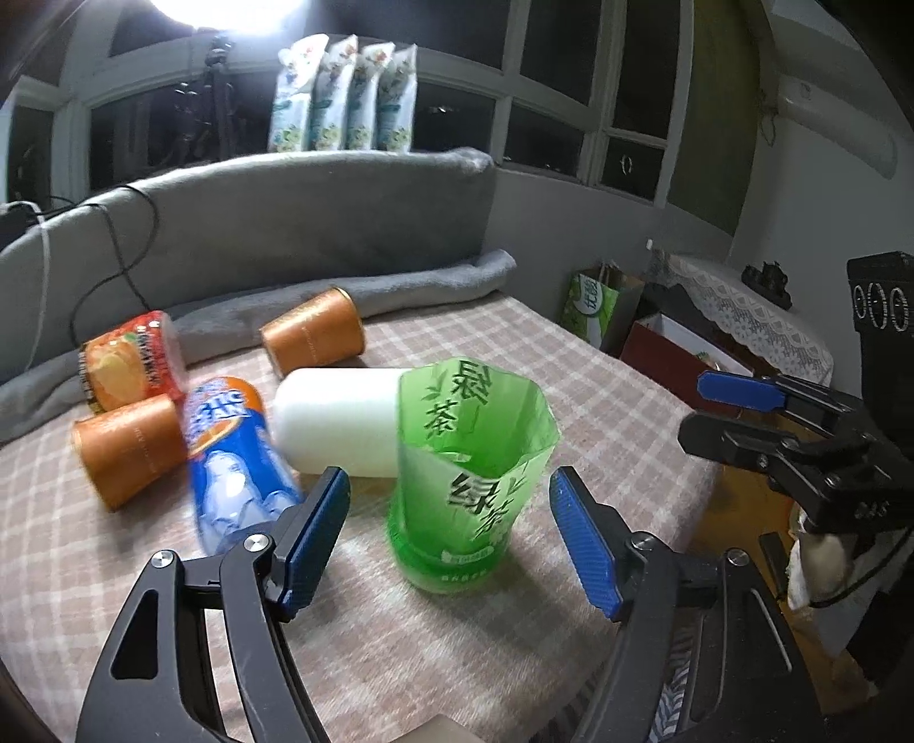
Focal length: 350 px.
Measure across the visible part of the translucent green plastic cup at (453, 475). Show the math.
Real size: about 4.9 cm
Opposite edges: (399, 471), (536, 482)
Size in the image = sqrt((536 - 399)^2 + (482 - 471)^2) = 137 px
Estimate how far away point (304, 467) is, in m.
0.20
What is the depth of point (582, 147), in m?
1.50
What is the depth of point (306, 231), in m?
0.35
